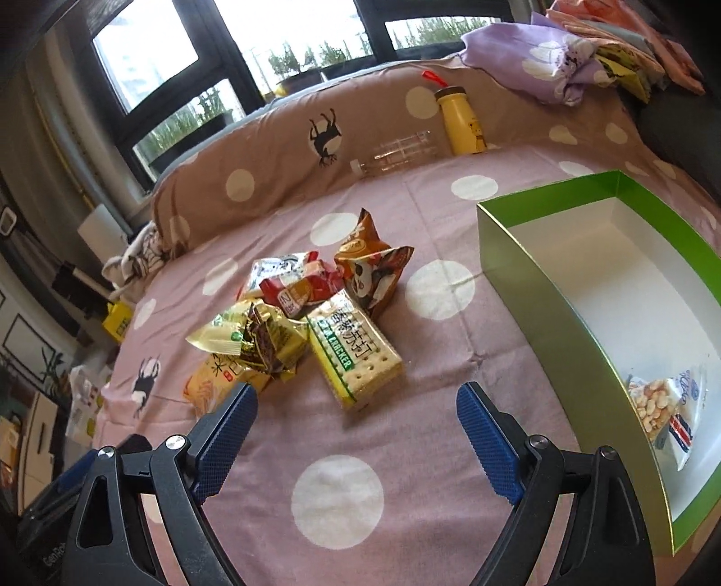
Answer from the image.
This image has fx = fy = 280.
Straight-line distance, the brown panda-print pouch at (x=374, y=271) to the yellow bottle at (x=460, y=122)?
(A) 295.3 centimetres
(B) 76.2 centimetres
(C) 150.0 centimetres
(D) 38.7 centimetres
-> D
Find the distance between the flat yellow-green soda cracker pack at (x=356, y=356) and the pink polka-dot bedsheet at (x=343, y=492).
(A) 10.2 centimetres
(B) 6.7 centimetres
-> A
How far back from the lens is the pink polka-dot bedsheet at (x=343, y=492)?
(A) 9.5 centimetres
(B) 16.0 centimetres
(C) 5.7 centimetres
-> B
How far into the scene is the brown panda-print pouch at (x=374, y=271), counting from the camera?
(A) 22.5 centimetres
(B) 36.7 centimetres
(C) 13.9 centimetres
-> A
The surface at (x=427, y=510) is less than 5.9 centimetres from camera, true?
(A) No
(B) Yes
-> A
